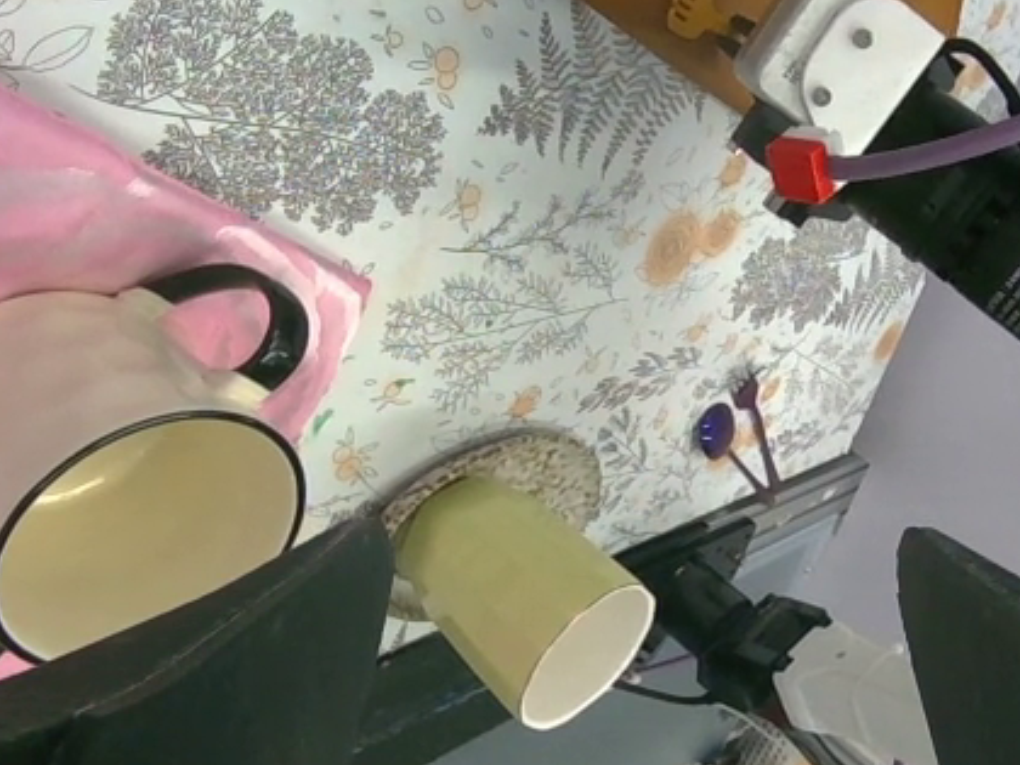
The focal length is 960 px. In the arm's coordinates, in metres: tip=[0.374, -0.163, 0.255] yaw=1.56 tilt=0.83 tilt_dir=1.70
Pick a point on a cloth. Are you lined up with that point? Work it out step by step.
Cloth: at (13, 205)
Spot straight below the gripper: (61, 114)
Offset right in the picture ≈ -0.021 m
Offset up in the picture ≈ -0.018 m
Picture right, in the arm's axes = (cos(yaw), sin(yaw)) = (cos(1.56), sin(1.56)) = (0.011, 1.000)
Picture up, in the arm's axes = (-sin(yaw), cos(yaw)) = (-1.000, 0.011)
Move = offset right * picture right + offset up * picture up = -0.021 * (0.011, 1.000) + (-0.018) * (-1.000, 0.011) = (0.018, -0.021) m
New position = tip + move = (0.374, -0.163) + (0.018, -0.021) = (0.392, -0.184) m
Distance to move = sqrt(0.018^2 + (-0.021)^2) = 0.028 m
Lined up (within 0.02 m)? 0.028 >= 0.02, so no
